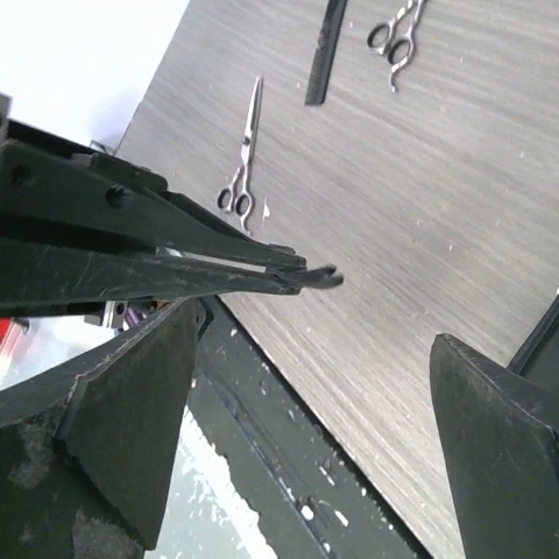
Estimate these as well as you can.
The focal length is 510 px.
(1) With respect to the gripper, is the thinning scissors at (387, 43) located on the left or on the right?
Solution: Right
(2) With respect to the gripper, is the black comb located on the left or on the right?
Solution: Right
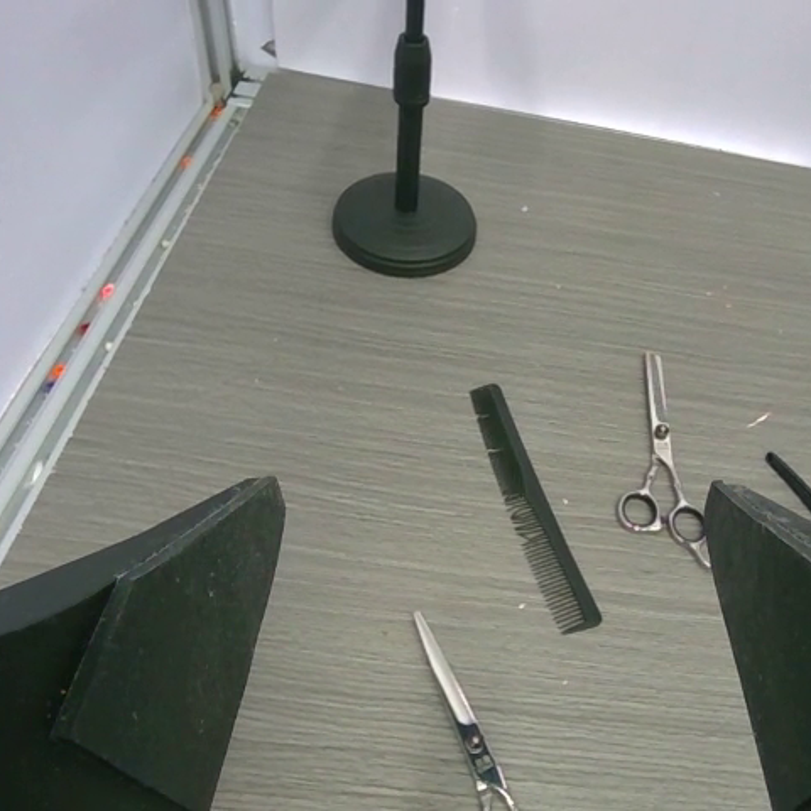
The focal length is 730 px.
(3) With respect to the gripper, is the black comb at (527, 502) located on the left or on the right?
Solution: Right
